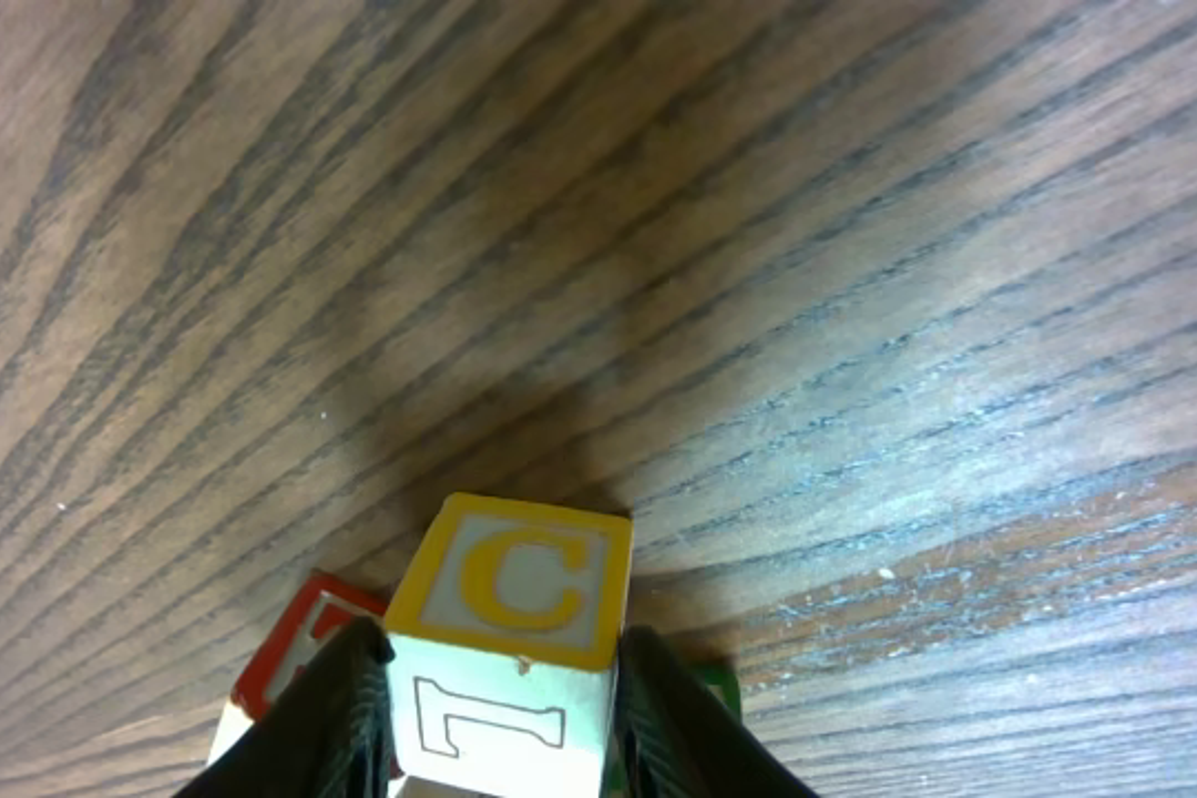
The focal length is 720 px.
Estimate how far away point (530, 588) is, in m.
0.096
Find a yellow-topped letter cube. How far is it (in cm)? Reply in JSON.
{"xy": [506, 612], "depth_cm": 9.2}
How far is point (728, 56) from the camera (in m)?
0.077
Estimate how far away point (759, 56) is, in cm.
7.6
